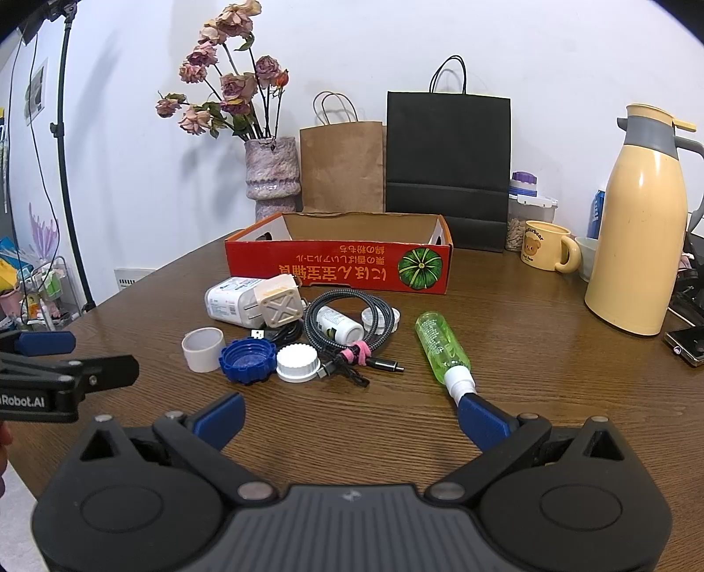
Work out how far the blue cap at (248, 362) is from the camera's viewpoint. 11.6 inches.
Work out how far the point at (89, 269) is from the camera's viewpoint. 48.6 inches.
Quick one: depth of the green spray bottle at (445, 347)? 10.8 inches.
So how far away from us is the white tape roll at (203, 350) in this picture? 11.3 inches.
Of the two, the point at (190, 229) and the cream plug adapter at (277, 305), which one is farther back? The point at (190, 229).
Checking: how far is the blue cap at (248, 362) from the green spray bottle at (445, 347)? 7.0 inches.
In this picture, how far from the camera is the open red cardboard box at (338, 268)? 17.6 inches.
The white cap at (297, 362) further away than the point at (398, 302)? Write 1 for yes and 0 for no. 0
